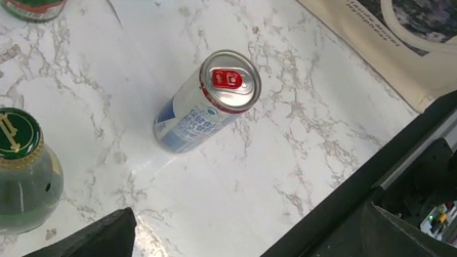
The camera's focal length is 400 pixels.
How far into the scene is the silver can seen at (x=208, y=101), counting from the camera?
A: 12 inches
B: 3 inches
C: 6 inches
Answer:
A
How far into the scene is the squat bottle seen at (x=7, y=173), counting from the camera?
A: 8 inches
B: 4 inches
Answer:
A
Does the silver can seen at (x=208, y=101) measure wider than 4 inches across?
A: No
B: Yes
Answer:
A
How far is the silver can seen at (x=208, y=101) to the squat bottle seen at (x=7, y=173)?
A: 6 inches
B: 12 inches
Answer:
A
